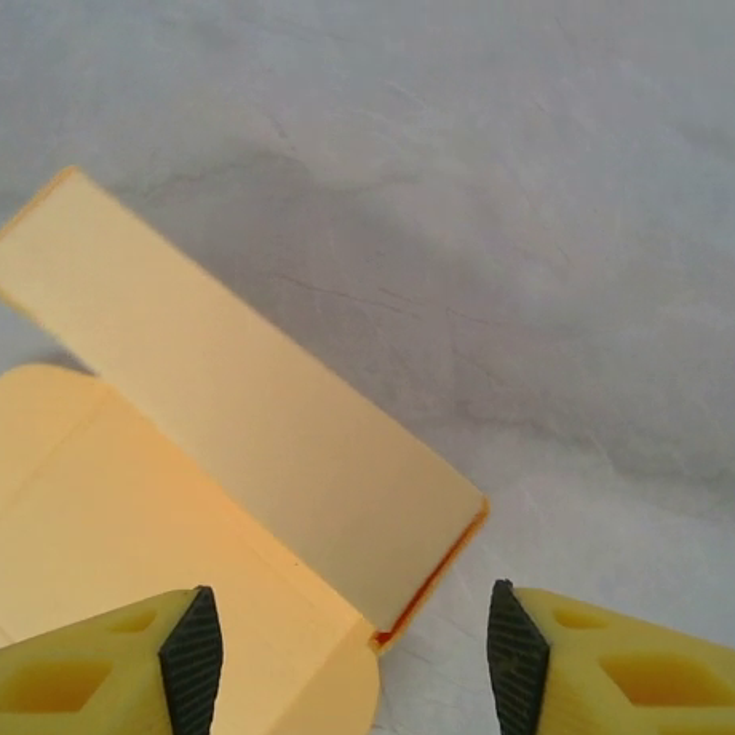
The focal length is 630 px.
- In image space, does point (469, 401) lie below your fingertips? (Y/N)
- N
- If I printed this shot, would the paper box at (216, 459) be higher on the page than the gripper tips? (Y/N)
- Y
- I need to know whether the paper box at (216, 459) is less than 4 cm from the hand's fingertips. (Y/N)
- N
